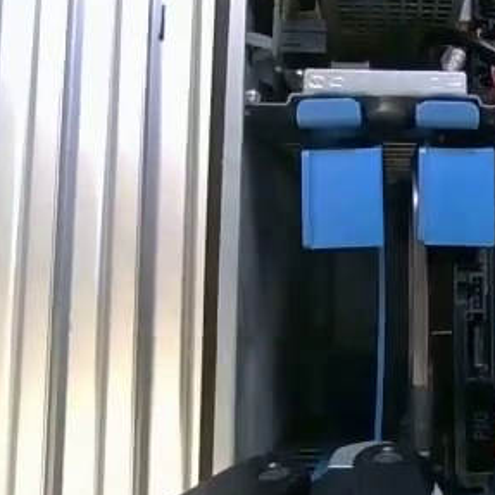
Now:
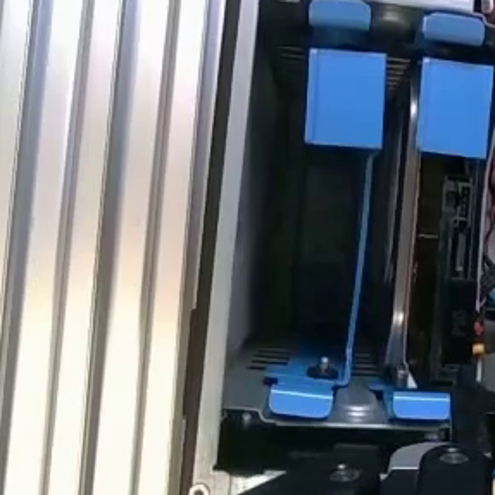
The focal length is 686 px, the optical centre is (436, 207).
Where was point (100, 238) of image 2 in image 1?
[136, 343]
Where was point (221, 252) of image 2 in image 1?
[223, 373]
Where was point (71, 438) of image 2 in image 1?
out of view
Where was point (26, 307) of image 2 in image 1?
[68, 419]
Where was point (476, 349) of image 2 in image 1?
out of view
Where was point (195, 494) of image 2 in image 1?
out of view
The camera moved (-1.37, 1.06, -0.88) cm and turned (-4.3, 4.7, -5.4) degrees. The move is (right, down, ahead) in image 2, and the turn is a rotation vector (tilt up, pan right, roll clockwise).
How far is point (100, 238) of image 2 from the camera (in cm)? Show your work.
In image 1: (136, 343)
Lens distortion: small
Without the rotation = (136, 343) rotated by (4.3, -4.7, 5.4) degrees = (60, 262)
Parallax in x = 60 - 100 = -40 px
Pixels from centre = 60 - 436 = -376 px
Depth = (focal length * move right - pixels from centre * move ahead) / parallax = (686 * (-1.37) - (-376) * (-0.88)) / (-40) = (-939.82 - 330.88) / (-40) = -1270.7 / (-40) = 31.8 cm
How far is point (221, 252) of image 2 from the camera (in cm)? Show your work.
In image 1: (223, 373)
Lens distortion: small
Without the rotation = (223, 373) rotated by (4.3, -4.7, 5.4) degrees = (150, 300)
Parallax in x = 150 - 221 = -71 px
Pixels from centre = 150 - 436 = -286 px
Depth = (focal length * move right - pixels from centre * move ahead) / parallax = (686 * (-1.37) - (-286) * (-0.88)) / (-71) = (-939.82 - 251.68) / (-71) = -1191.5 / (-71) = 16.8 cm
